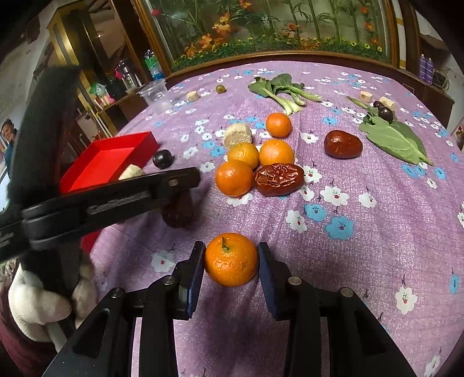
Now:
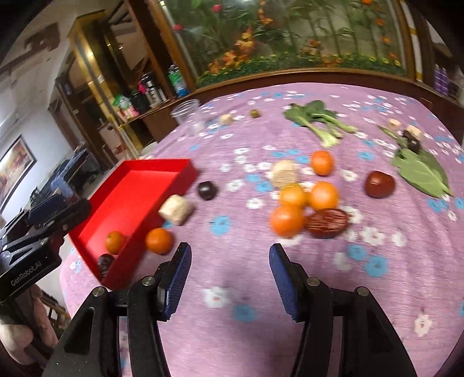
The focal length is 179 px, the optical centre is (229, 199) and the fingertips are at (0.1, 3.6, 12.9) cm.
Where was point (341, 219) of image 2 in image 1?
[292, 172]
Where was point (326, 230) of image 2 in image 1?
[275, 185]
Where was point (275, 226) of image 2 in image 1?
[220, 183]
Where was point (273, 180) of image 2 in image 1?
[226, 143]
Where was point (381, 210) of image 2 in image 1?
[345, 170]
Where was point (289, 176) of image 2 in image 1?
[240, 138]
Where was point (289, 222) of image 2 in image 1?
[234, 178]
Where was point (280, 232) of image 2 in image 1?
[226, 190]
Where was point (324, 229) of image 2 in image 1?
[271, 184]
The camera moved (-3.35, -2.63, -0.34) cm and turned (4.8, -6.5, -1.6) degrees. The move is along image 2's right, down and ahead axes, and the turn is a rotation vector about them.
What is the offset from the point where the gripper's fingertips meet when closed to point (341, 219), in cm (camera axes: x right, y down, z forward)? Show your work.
Match in image 1: (292, 172)
Lens distortion: too large to triangulate
Depth by eye ≈ 13.9 cm
Right of the camera ≈ 10.2 cm
Down from the camera ≈ 1.8 cm
From the fingertips = (right, down, depth) − fingertips = (10.2, 1.8, 13.9) − (0.1, 3.6, 12.9) = (10.1, -1.8, 1.0) cm
Between the fingers? no
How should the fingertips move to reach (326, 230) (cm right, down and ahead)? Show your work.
Match in image 1: (275, 185)
Lens distortion: too large to triangulate
Depth by eye ≈ 14.4 cm
Right of the camera ≈ 8.9 cm
Down from the camera ≈ 2.8 cm
From the fingertips = (right, down, depth) − fingertips = (8.9, 2.8, 14.4) − (0.1, 3.6, 12.9) = (8.8, -0.8, 1.5) cm
Between the fingers? no
